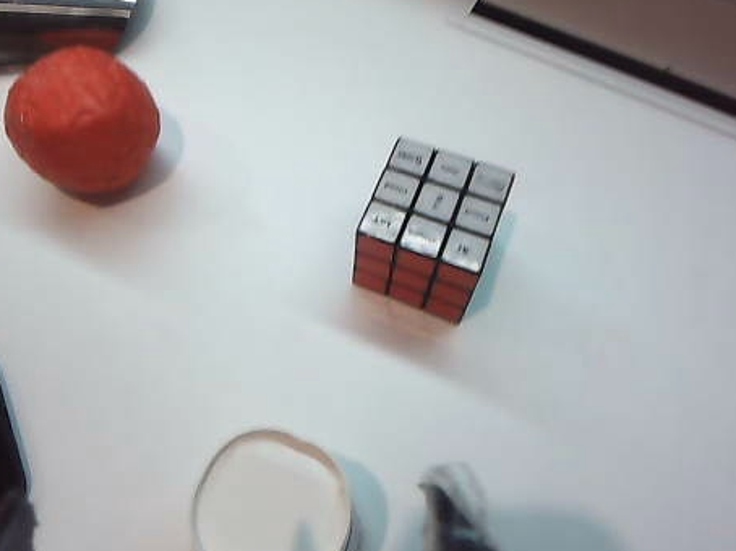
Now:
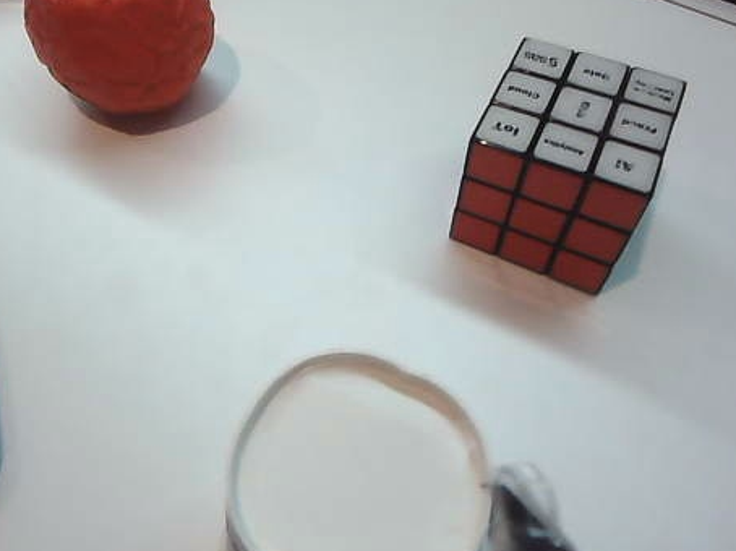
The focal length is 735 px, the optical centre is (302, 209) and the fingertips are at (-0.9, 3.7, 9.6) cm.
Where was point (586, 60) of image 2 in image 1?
[442, 158]
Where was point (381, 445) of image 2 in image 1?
[285, 489]
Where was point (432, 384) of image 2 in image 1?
[316, 447]
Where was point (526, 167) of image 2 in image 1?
[396, 252]
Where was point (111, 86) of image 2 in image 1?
[80, 179]
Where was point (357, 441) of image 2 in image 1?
[270, 488]
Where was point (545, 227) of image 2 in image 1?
[416, 284]
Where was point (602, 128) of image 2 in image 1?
[450, 218]
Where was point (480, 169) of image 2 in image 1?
[365, 249]
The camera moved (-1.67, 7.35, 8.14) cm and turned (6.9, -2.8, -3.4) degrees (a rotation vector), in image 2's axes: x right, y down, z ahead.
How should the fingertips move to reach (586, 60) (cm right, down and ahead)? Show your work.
In image 1: (442, 158)
Lens distortion: small
With the camera's turn undone = (442, 158) rotated by (-6.9, 2.8, 3.4) degrees = (480, 256)
Parallax in y = 256 - 60 = 196 px
Pixels from centre = 256 - 209 = 47 px
Depth = (focal length * move down - pixels from centre * move ahead) / parallax = (735 * 7.35 - 47 * 8.14) / 196 = (5402.25 - 382.58) / 196 = 5019.67 / 196 = 25.6 cm
Right of the camera = (x - centre x) * depth / focal length = (586 - 302) * 25.6 / 735 = 9.9 cm
Down from the camera = (y - centre y) * depth / focal length = (60 - 209) * 25.6 / 735 = -5.2 cm
From the fingertips = (right, down, depth) - fingertips = (9.9, -5.2, 25.6) - (-0.9, 3.7, 9.6) = (10.8, -8.9, 16.0) cm
Between the fingers? no
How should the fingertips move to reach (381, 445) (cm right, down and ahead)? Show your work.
In image 1: (285, 489)
Lens distortion: small
With the camera's turn undone = (285, 489) rotated by (-6.9, 2.8, 3.4) degrees = (301, 595)
Parallax in y = 595 - 445 = 150 px
Pixels from centre = 595 - 209 = 386 px
Depth = (focal length * move down - pixels from centre * move ahead) / parallax = (735 * 7.35 - 386 * 8.14) / 150 = (5402.25 - 3142.04) / 150 = 2260.21 / 150 = 15.1 cm
Right of the camera = (x - centre x) * depth / focal length = (381 - 302) * 15.1 / 735 = 1.6 cm
Down from the camera = (y - centre y) * depth / focal length = (445 - 209) * 15.1 / 735 = 4.8 cm
From the fingertips = (right, down, depth) - fingertips = (1.6, 4.8, 15.1) - (-0.9, 3.7, 9.6) = (2.5, 1.1, 5.5) cm
Between the fingers? no
